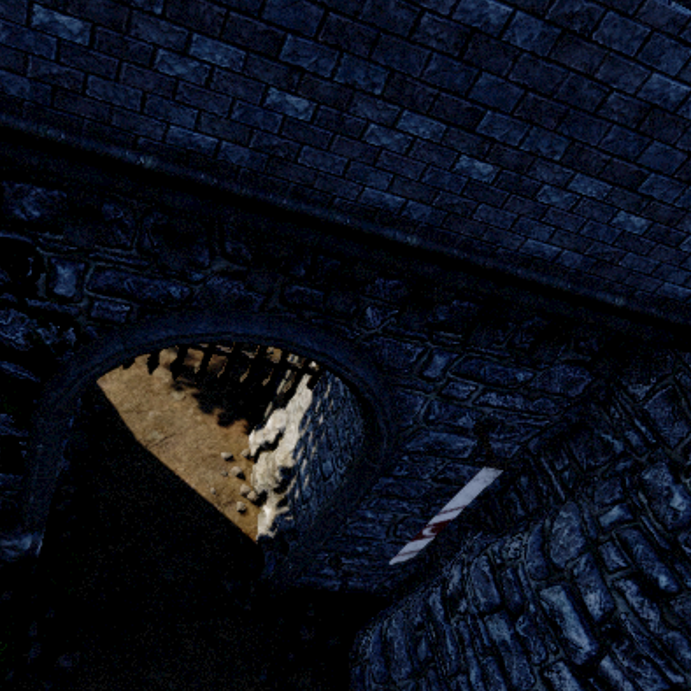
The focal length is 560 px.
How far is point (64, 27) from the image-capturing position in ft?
12.9

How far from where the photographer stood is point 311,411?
12.1m

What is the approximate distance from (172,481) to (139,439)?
1.36 metres

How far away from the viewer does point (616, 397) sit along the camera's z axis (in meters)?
8.69

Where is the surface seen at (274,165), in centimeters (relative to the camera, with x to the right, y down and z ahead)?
(-67, -164, 502)

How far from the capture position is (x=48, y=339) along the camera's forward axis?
6.44 m

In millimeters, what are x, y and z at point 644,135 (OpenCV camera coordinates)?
(2675, -1931, 5568)

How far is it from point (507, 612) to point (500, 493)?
2148 mm

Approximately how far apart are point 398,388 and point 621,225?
3360 millimetres

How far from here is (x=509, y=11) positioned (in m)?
4.57

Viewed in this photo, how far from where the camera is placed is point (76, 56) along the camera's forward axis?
4.07m

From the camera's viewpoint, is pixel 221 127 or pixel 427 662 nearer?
pixel 221 127

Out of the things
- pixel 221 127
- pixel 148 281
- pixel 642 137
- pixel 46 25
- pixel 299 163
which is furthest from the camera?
pixel 148 281

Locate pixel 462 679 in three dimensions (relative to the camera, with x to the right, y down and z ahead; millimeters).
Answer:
(1649, 4953, 8886)

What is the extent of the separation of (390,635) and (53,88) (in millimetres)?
10366

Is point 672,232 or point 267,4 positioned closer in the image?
point 267,4

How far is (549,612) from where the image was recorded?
7966mm

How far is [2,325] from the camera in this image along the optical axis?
6.18 meters

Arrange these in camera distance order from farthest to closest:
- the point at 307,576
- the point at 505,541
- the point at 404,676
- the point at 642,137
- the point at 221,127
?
the point at 307,576 → the point at 404,676 → the point at 505,541 → the point at 642,137 → the point at 221,127

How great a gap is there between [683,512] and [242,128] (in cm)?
648

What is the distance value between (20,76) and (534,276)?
17.4ft

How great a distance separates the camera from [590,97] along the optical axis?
5.20m

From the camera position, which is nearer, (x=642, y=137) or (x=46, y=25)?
(x=46, y=25)
